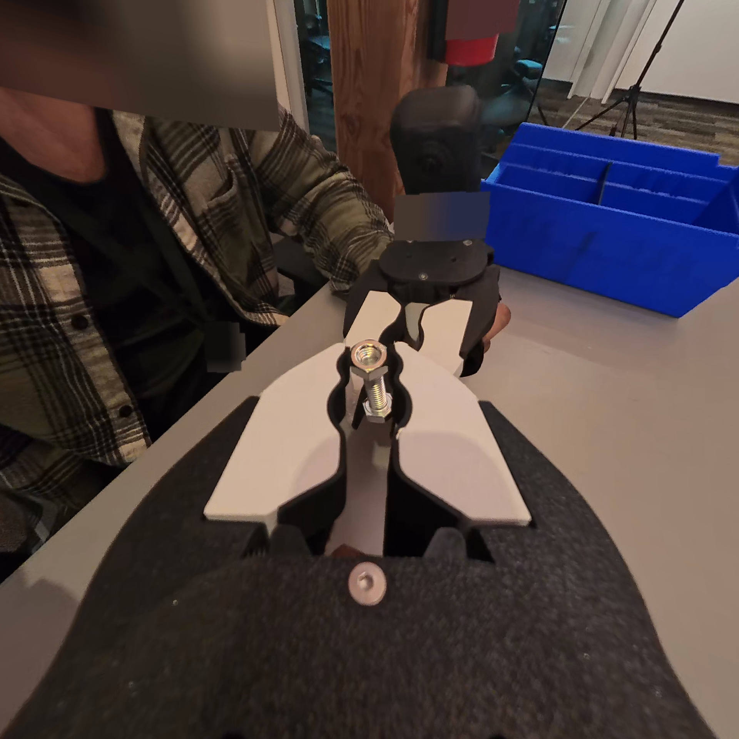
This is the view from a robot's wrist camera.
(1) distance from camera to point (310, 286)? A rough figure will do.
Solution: 0.48 metres, roughly.
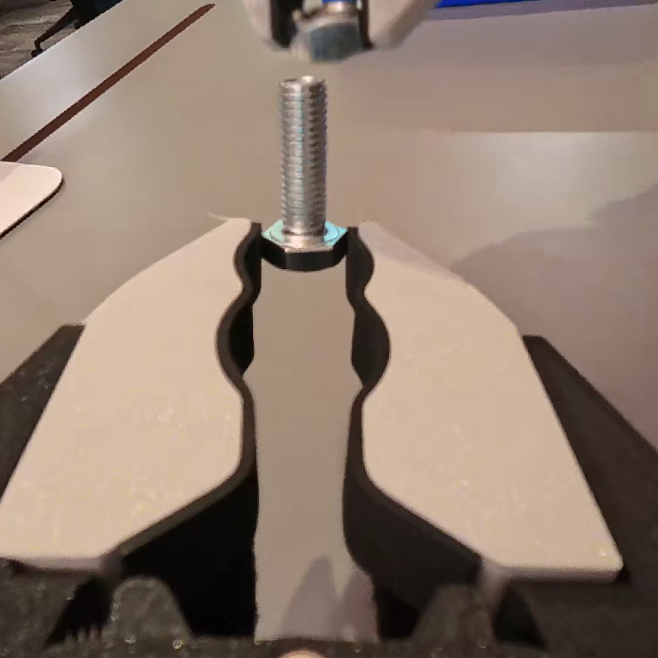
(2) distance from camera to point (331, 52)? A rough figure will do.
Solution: 0.11 metres, roughly.
